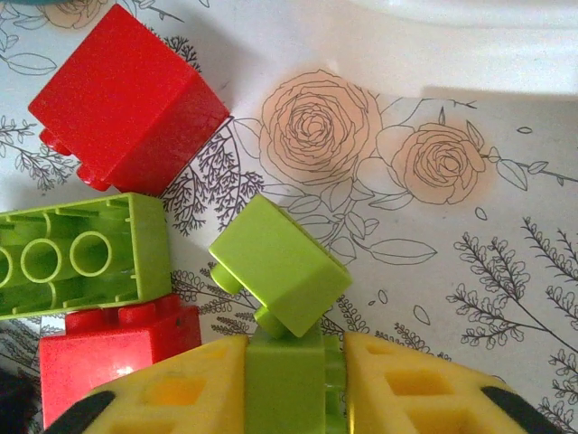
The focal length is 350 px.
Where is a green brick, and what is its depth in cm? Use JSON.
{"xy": [97, 252], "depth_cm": 10.7}
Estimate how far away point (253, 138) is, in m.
0.120
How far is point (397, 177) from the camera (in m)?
0.114
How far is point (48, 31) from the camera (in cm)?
13.1
